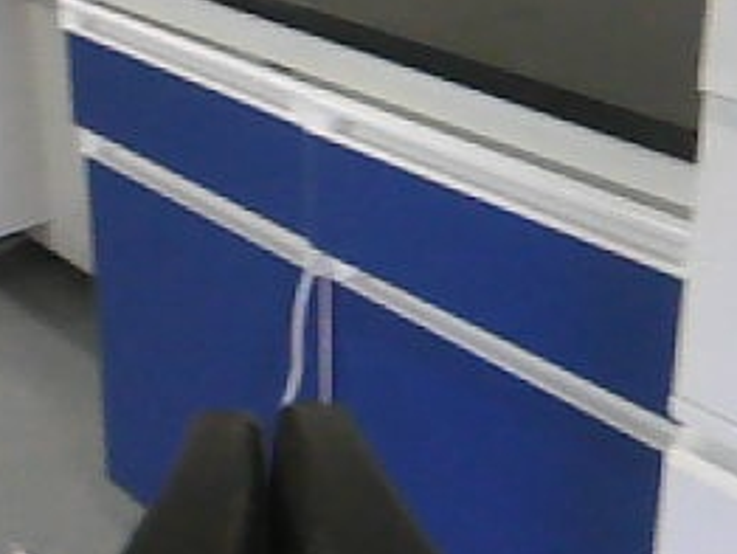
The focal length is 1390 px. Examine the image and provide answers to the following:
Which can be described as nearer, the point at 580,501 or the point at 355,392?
the point at 580,501

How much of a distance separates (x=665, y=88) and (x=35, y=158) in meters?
1.534

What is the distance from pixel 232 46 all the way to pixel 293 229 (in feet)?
0.577

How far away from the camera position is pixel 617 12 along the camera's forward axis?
1120mm

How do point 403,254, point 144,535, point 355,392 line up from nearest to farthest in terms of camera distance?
1. point 144,535
2. point 403,254
3. point 355,392

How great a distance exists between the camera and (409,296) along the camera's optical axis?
116.7cm

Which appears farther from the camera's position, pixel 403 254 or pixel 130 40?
pixel 130 40

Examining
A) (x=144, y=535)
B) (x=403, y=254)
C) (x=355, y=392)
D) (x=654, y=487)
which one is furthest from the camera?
(x=355, y=392)

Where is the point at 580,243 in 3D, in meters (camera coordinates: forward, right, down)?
(1.008, 0.151, -0.025)

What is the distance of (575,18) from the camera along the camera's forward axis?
1.110 m

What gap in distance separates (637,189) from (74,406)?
1.224m

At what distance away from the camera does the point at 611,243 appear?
98.9 centimetres

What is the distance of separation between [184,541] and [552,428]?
102.5 cm

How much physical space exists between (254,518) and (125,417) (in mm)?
1561

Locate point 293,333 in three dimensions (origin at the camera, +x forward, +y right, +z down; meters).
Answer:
(1.314, -0.070, 0.053)

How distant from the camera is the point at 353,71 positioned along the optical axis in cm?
111.6

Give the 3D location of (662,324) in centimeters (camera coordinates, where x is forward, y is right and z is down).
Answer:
(98.5, 20.2, 3.2)

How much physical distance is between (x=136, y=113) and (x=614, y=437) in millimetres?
591

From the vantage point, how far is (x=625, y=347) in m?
1.016

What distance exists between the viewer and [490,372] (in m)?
1.128

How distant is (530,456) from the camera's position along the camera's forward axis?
1.133m

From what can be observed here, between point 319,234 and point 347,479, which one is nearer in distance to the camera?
point 347,479

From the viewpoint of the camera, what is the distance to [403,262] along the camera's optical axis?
1.155 meters
